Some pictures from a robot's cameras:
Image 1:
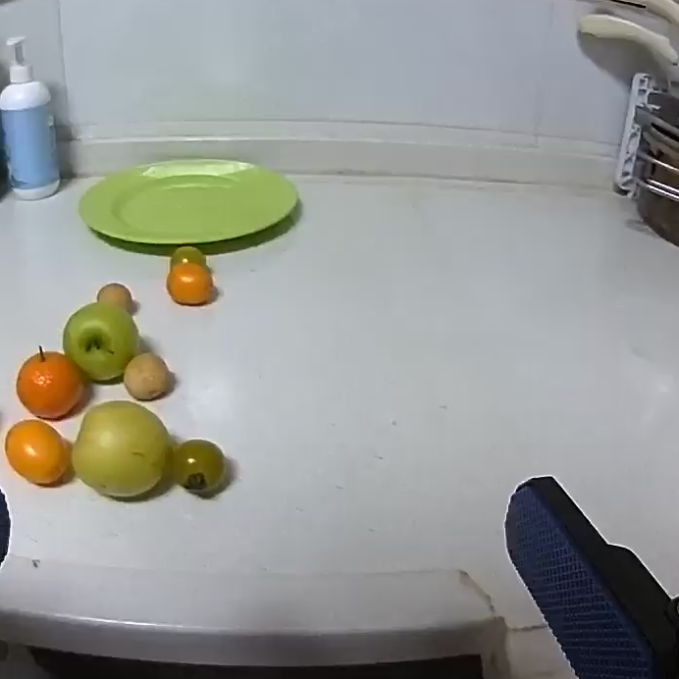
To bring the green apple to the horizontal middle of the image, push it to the right.
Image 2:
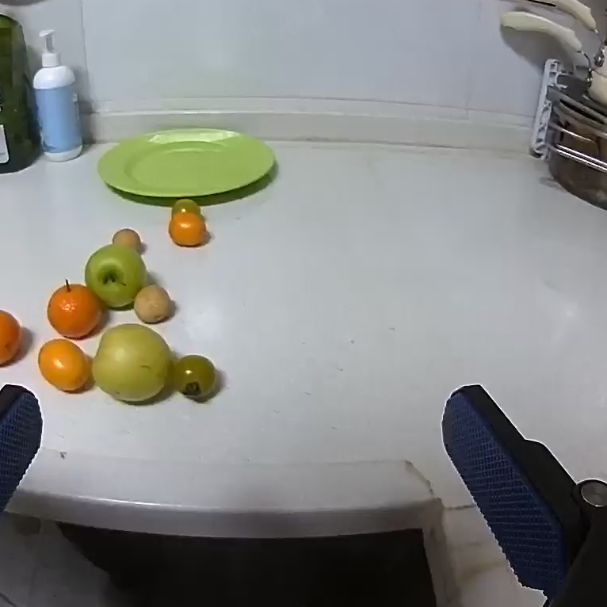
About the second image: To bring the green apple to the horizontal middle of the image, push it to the right.
